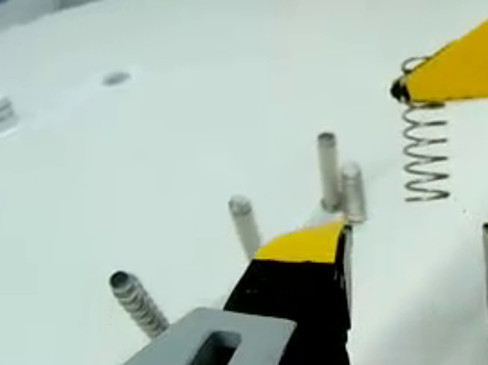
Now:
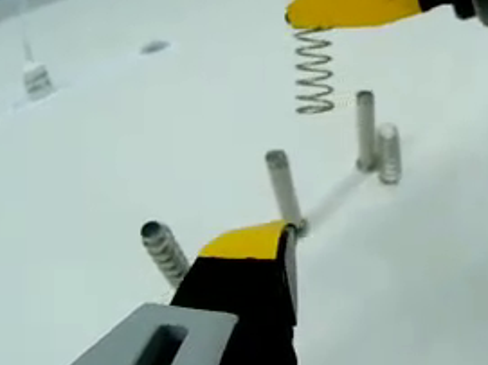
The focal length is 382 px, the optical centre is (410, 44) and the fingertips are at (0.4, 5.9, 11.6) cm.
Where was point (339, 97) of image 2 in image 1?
[302, 136]
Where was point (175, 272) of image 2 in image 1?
[147, 319]
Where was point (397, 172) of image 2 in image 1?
[362, 211]
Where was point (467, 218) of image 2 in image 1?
[433, 254]
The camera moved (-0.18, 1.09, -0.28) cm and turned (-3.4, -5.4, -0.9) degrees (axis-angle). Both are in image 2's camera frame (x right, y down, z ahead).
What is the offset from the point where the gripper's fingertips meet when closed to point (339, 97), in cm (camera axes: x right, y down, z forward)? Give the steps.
In image 1: (302, 136)
Lens distortion: too large to triangulate
Estimated depth ≈ 33.8 cm
Right of the camera ≈ -6.4 cm
Down from the camera ≈ 4.8 cm
Offset = (right, down, depth) - fingertips = (-6.4, 4.8, 33.8) - (0.4, 5.9, 11.6) = (-6.8, -1.1, 22.2) cm
Is that point where the fingertips would close? no
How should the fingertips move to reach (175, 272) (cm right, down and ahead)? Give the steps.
In image 1: (147, 319)
Lens distortion: too large to triangulate
Estimated depth ≈ 12.7 cm
Right of the camera ≈ -10.7 cm
Down from the camera ≈ 10.4 cm
Offset = (right, down, depth) - fingertips = (-10.7, 10.4, 12.7) - (0.4, 5.9, 11.6) = (-11.1, 4.5, 1.1) cm
Is that point where the fingertips would close? no
